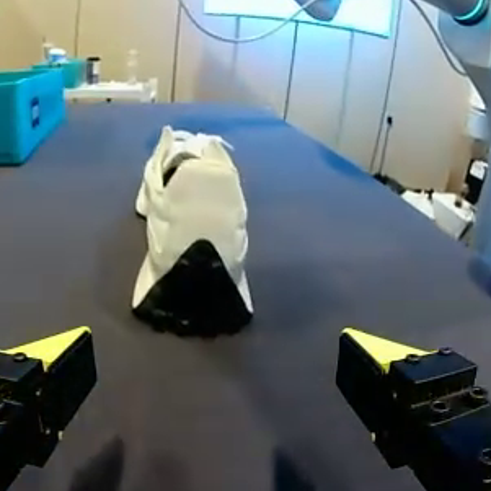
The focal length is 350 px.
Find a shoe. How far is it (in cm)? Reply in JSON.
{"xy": [186, 221], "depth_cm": 21.2}
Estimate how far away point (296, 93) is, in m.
2.31
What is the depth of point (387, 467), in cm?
13.9
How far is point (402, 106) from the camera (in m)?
2.32
